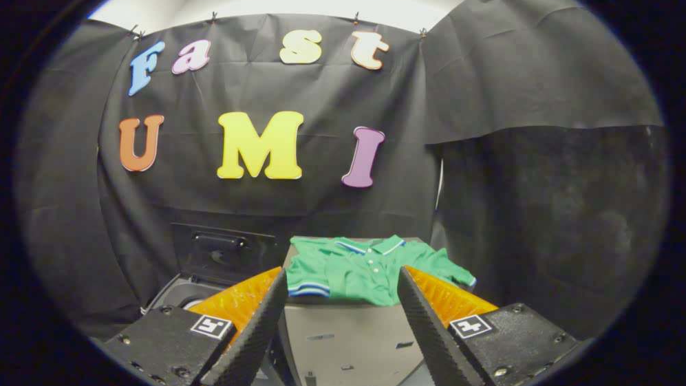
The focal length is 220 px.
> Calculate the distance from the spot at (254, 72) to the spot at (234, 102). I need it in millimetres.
Roughly 177 mm in a straight line.
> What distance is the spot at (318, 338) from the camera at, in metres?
Roughly 0.339 m.
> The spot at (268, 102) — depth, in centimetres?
81.0 cm from the camera.
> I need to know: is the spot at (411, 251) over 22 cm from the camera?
Yep.
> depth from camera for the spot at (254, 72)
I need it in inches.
I'd estimate 30.4 in.
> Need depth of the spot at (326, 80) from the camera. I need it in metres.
It's about 0.826 m away.
